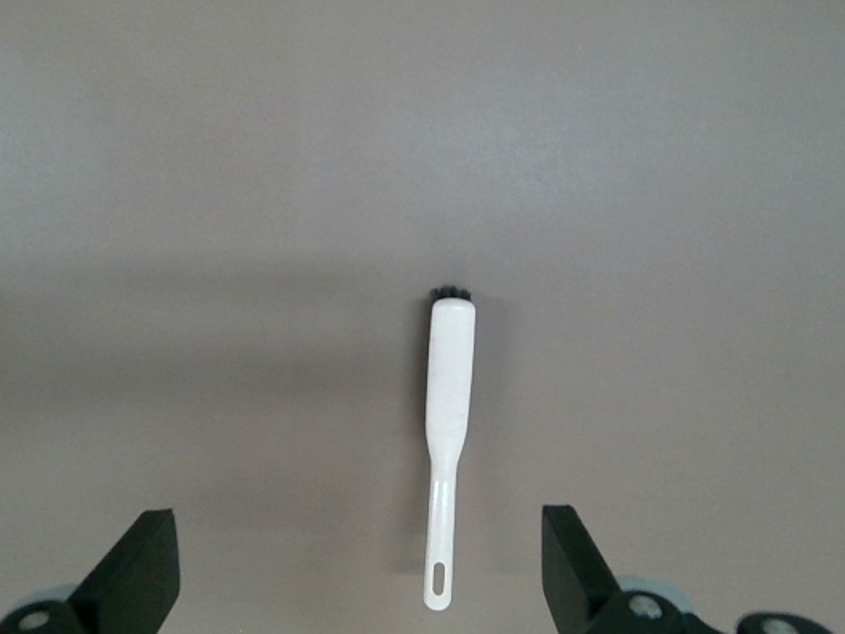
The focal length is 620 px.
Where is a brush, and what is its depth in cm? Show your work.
Position in the image: (450, 385)
Opposite edges: (435, 610), (454, 297)
Size in pixels = √((454 - 435)² + (610 - 297)²) = 314 px
Real size ≈ 27.6 cm
Distance = focal length × real size / size in pixels = 620 × 27.6 / 314 = 54.5 cm
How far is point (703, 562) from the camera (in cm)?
62.1
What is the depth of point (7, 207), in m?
0.578
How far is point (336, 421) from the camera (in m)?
0.603
